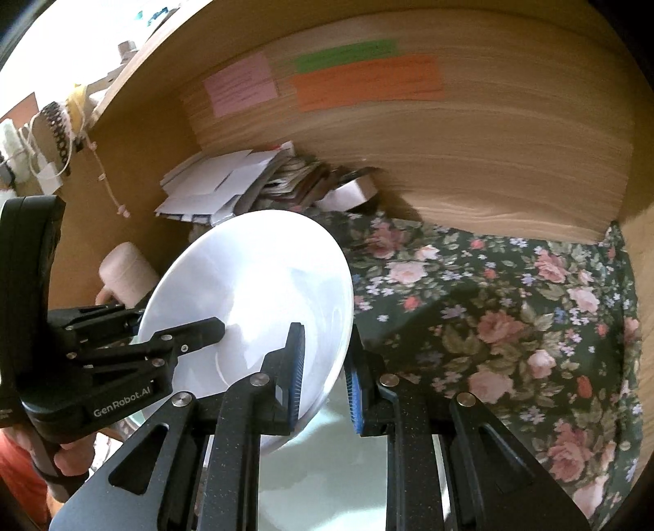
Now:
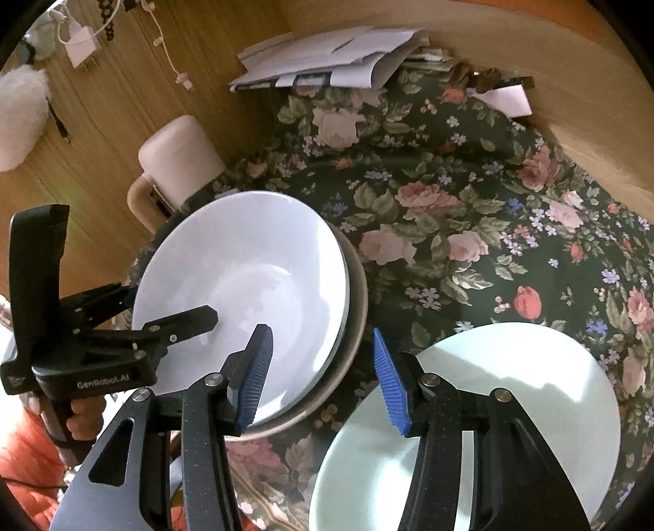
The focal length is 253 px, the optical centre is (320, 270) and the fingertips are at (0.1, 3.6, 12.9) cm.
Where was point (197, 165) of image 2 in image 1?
[142, 279]
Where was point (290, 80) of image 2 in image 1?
[190, 217]
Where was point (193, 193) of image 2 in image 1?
[140, 299]
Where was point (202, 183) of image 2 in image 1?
[146, 291]
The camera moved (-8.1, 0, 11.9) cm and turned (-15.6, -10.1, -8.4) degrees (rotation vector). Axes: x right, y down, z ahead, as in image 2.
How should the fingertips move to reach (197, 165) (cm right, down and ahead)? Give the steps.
In image 1: (142, 279)
Lens distortion: too large to triangulate
Depth by eye ≈ 22.6 cm
Right of the camera ≈ -12.8 cm
Down from the camera ≈ -11.0 cm
From the fingertips = (right, down, depth) − fingertips = (-12.8, -11.0, 22.6) − (0.1, 3.6, 12.9) = (-12.9, -14.6, 9.7) cm
Would the fingertips close on that exact spot? no
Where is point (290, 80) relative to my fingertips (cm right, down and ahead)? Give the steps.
In image 1: (190, 217)
Lens distortion: too large to triangulate
Depth by eye ≈ 19.6 cm
Right of the camera ≈ -2.9 cm
Down from the camera ≈ -18.7 cm
From the fingertips = (right, down, depth) − fingertips = (-2.9, -18.7, 19.6) − (0.1, 3.6, 12.9) = (-3.0, -22.3, 6.7) cm
Would the fingertips close on that exact spot? no
